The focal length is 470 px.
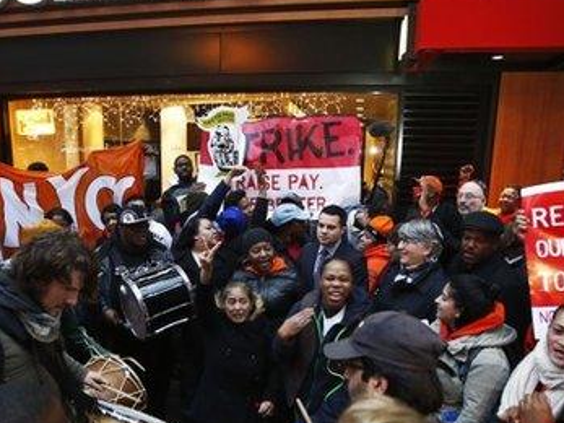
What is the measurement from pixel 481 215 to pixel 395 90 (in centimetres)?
442

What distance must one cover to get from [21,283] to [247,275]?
6.59 feet

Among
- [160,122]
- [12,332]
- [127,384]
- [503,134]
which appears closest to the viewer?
[12,332]

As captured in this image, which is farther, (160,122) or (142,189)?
(160,122)

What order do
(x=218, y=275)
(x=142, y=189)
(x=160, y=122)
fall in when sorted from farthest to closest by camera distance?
1. (x=160, y=122)
2. (x=142, y=189)
3. (x=218, y=275)

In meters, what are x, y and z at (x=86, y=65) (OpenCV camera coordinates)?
(-3.47, -2.58, 7.98)

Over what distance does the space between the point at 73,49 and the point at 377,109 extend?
5.45 m

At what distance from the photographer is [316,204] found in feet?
17.7

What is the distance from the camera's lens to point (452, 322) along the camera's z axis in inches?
107

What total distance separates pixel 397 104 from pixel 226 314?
5.51 m

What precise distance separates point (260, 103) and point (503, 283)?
19.6ft

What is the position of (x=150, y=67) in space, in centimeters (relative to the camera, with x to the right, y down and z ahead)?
(-229, -249, 787)

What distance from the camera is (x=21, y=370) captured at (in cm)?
209

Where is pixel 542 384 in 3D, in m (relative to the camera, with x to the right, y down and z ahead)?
(1.26, 0.84, 2.38)

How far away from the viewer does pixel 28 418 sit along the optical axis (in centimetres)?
119

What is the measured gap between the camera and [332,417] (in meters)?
2.49

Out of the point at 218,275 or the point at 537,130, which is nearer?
the point at 218,275

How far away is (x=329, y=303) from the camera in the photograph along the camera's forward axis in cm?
314

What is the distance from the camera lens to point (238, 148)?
560 cm

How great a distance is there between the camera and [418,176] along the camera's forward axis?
776cm

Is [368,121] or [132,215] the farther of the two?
[368,121]

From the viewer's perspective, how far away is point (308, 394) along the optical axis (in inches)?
124

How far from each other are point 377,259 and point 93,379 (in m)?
2.68
